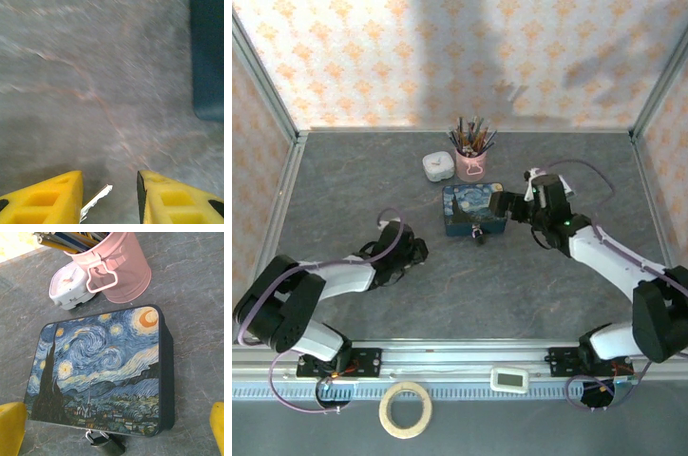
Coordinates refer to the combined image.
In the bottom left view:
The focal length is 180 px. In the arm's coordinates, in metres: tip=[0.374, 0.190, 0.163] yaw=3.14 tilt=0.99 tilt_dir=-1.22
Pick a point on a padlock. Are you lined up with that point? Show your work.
Padlock: pixel (105, 443)
Where the gripper would land if lowered straight down: (158, 418)
Gap right in the picture ≈ -0.076 m
Gap up in the picture ≈ -0.022 m
Picture right, in the arm's axes = (cos(yaw), sin(yaw)) = (cos(3.14), sin(3.14)) = (-1.000, 0.002)
Picture up, in the arm's axes = (-sin(yaw), cos(yaw)) = (-0.002, -1.000)
Move = gap right · picture right + gap up · picture up = -0.076 · (-1.000, 0.002) + (-0.022) · (-0.002, -1.000) = (0.076, 0.022) m
New position = tip + move = (0.374, 0.190) + (0.076, 0.022) = (0.450, 0.212) m
Distance to move = √(0.076² + 0.022²) = 0.079 m
Lined up (within 0.02 m)? 0.079 ≥ 0.02, so no
